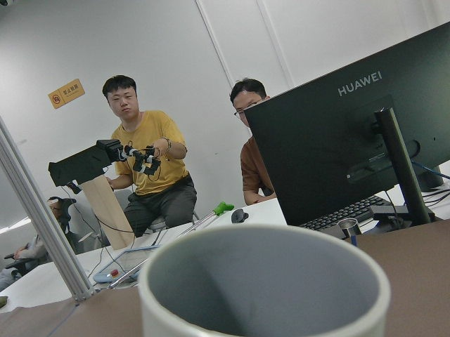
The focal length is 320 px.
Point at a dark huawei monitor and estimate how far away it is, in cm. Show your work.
Position in the image: (351, 140)
Endpoints: (344, 67), (395, 184)
Span in pixels = √((395 - 344)² + (184 - 67)²) = 128 px
True span ≈ 31.7 cm
Distance from the camera = focal length × true span / span in pixels = 320 × 31.7 / 128 = 79.2 cm
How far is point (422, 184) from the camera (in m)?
0.97
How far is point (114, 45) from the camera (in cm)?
277.0
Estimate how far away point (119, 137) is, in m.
2.17
